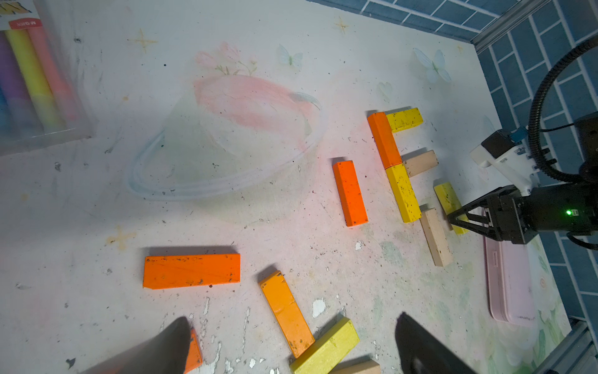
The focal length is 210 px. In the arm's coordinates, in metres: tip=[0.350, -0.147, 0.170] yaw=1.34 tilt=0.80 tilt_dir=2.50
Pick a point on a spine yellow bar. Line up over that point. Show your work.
Spine yellow bar: pixel (402, 192)
Spot straight below the gripper: (240, 282)
Error right in the picture ~ 0.249 m
Error up in the picture ~ 0.117 m
Picture right, in the arm's axes = (cos(yaw), sin(yaw)) = (cos(1.34), sin(1.34)) = (0.229, 0.973)
Picture up, in the arm's axes = (-sin(yaw), cos(yaw)) = (-0.973, 0.229)
Move = error right * picture right + error up * picture up = 0.249 * (0.229, 0.973) + 0.117 * (-0.973, 0.229) = (-0.057, 0.269) m
Goal = tip + move = (0.350, -0.147) + (-0.057, 0.269) = (0.293, 0.122) m
Distance to move = sqrt((-0.057)**2 + 0.269**2) = 0.275 m
Already lined up (within 0.02 m)? 0.275 >= 0.02, so no
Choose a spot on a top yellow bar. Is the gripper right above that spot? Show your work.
Top yellow bar: pixel (404, 120)
Spot straight below the gripper: (240, 282)
Error right in the picture ~ 0.271 m
Error up in the picture ~ 0.243 m
Picture right, in the arm's axes = (cos(yaw), sin(yaw)) = (cos(1.34), sin(1.34)) = (0.229, 0.973)
Picture up, in the arm's axes = (-sin(yaw), cos(yaw)) = (-0.973, 0.229)
Move = error right * picture right + error up * picture up = 0.271 * (0.229, 0.973) + 0.243 * (-0.973, 0.229) = (-0.174, 0.319) m
Goal = tip + move = (0.350, -0.147) + (-0.174, 0.319) = (0.176, 0.172) m
Distance to move = sqrt((-0.174)**2 + 0.319**2) = 0.363 m
Lined up (within 0.02 m)? 0.363 >= 0.02, so no
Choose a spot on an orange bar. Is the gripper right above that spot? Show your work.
Orange bar: pixel (385, 139)
Spot straight below the gripper: (240, 282)
Error right in the picture ~ 0.221 m
Error up in the picture ~ 0.198 m
Picture right, in the arm's axes = (cos(yaw), sin(yaw)) = (cos(1.34), sin(1.34)) = (0.229, 0.973)
Picture up, in the arm's axes = (-sin(yaw), cos(yaw)) = (-0.973, 0.229)
Move = error right * picture right + error up * picture up = 0.221 * (0.229, 0.973) + 0.198 * (-0.973, 0.229) = (-0.142, 0.260) m
Goal = tip + move = (0.350, -0.147) + (-0.142, 0.260) = (0.208, 0.113) m
Distance to move = sqrt((-0.142)**2 + 0.260**2) = 0.296 m
Lined up (within 0.02 m)? 0.296 >= 0.02, so no
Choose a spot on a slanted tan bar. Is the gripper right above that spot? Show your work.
Slanted tan bar: pixel (435, 238)
Spot straight below the gripper: (240, 282)
Error right in the picture ~ 0.316 m
Error up in the picture ~ 0.052 m
Picture right, in the arm's axes = (cos(yaw), sin(yaw)) = (cos(1.34), sin(1.34)) = (0.229, 0.973)
Picture up, in the arm's axes = (-sin(yaw), cos(yaw)) = (-0.973, 0.229)
Move = error right * picture right + error up * picture up = 0.316 * (0.229, 0.973) + 0.052 * (-0.973, 0.229) = (0.022, 0.319) m
Goal = tip + move = (0.350, -0.147) + (0.022, 0.319) = (0.372, 0.172) m
Distance to move = sqrt(0.022**2 + 0.319**2) = 0.320 m
Lined up (within 0.02 m)? 0.320 >= 0.02, so no
